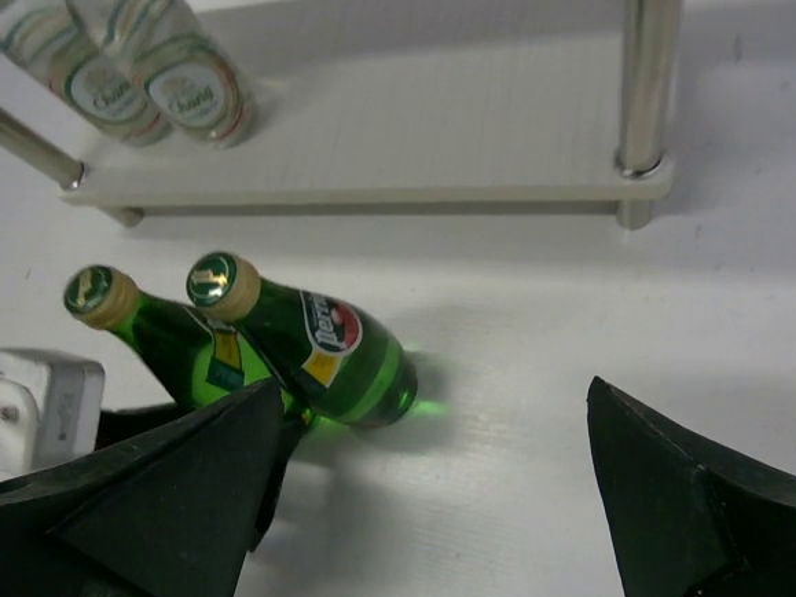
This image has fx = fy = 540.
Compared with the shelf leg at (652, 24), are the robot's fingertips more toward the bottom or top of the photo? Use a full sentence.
The robot's fingertips are closer to the bottom edge than the shelf leg at (652, 24).
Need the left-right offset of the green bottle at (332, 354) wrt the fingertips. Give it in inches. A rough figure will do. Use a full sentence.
The lateral shift required before the jaws line up with the green bottle at (332, 354) is 2 in to the left.
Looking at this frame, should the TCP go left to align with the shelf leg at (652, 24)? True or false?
False
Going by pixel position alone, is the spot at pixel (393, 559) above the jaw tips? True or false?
False.
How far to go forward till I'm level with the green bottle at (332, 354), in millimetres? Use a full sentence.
The green bottle at (332, 354) lies ahead of the gripper tips, along the gripper axis, by 88 mm.
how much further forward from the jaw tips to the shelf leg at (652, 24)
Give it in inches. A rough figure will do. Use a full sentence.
Only counting the approach direction, the shelf leg at (652, 24) is forward of the fingertip plane by 7 in.
